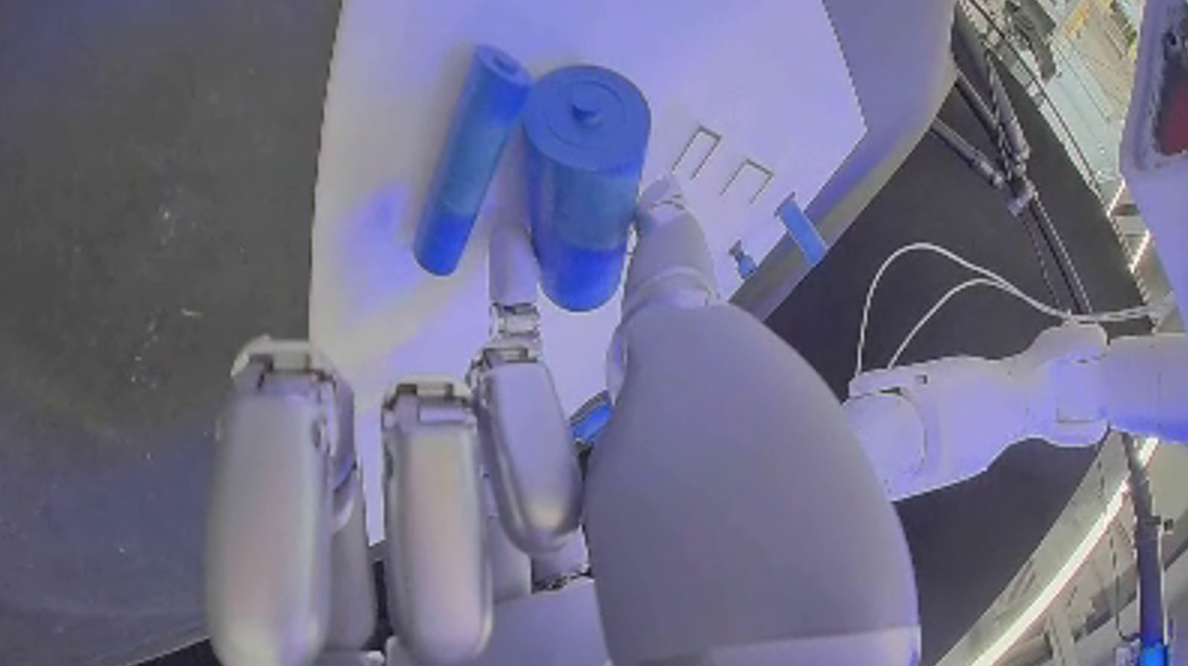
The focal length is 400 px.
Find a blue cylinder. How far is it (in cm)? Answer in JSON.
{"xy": [490, 100], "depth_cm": 8.0}
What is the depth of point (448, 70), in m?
0.082
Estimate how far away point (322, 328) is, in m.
0.113
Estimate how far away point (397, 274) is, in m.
0.118
